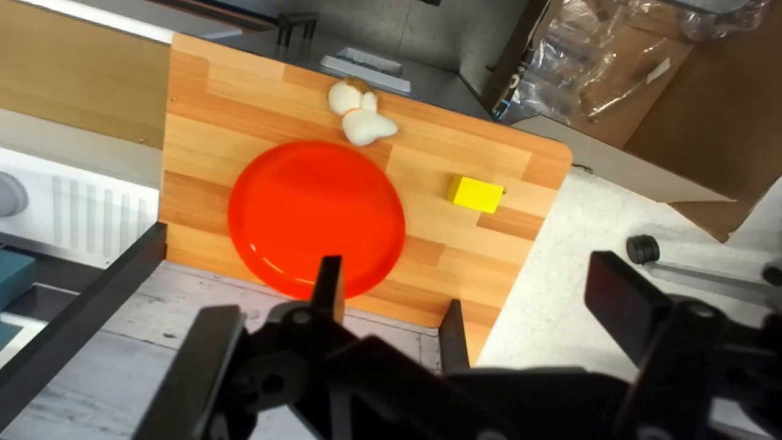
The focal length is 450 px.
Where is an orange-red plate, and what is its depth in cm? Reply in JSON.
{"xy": [317, 214], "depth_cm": 47.9}
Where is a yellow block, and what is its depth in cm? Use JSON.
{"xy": [476, 194], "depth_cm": 43.8}
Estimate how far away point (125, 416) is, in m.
0.341
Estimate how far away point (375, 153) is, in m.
0.448
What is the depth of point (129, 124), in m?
0.550
